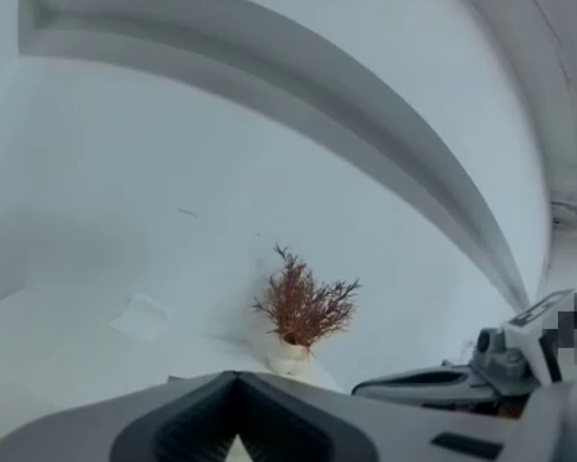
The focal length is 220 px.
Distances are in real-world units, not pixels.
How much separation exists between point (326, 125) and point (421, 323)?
3.016 ft

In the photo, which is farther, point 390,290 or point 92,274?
point 390,290

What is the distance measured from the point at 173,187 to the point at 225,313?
32.6cm

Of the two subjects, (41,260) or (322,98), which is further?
(322,98)

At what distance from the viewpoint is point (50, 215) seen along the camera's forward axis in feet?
1.016

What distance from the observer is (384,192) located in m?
0.723

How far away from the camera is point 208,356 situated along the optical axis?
40.2 centimetres

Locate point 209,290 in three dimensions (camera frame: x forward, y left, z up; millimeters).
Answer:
(482, 184, -139)

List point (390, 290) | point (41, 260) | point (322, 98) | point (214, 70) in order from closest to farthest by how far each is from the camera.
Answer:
point (41, 260) < point (214, 70) < point (322, 98) < point (390, 290)

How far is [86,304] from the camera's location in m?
0.348

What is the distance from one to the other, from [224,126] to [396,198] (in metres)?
0.590

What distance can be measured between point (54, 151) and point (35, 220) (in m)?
0.161

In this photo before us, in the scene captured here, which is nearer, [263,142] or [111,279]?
[111,279]

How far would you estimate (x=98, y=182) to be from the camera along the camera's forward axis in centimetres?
36.1

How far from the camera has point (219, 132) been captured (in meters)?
0.478

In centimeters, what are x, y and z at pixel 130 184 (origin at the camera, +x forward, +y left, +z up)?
(39.5, 32.8, 11.0)

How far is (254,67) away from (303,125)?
191mm

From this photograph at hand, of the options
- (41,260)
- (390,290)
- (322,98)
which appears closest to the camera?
(41,260)

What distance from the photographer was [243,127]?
1.649 feet

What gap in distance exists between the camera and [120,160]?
38.2 centimetres

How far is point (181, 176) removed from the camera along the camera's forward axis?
0.445 metres

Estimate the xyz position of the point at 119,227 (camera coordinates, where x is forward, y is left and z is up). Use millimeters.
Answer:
(385, 357, 19)

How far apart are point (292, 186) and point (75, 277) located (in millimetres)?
567
